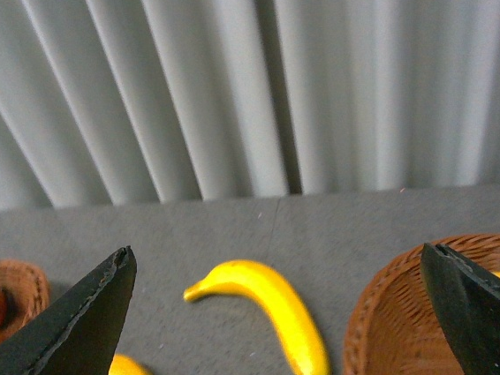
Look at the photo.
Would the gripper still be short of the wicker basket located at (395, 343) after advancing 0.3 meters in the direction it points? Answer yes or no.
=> No
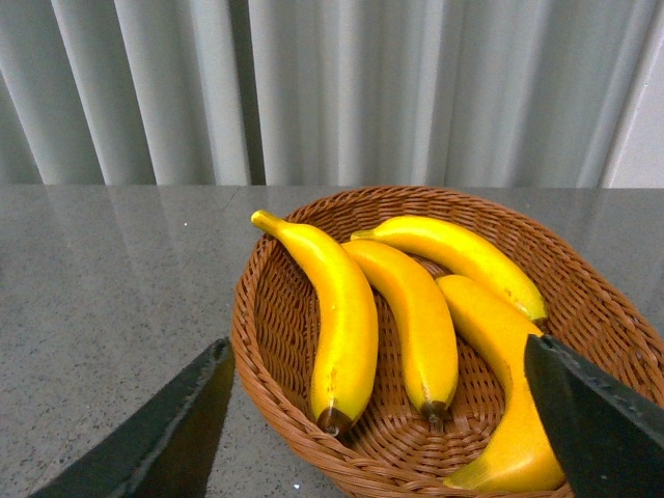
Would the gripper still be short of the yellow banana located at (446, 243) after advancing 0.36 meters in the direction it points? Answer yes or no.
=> No
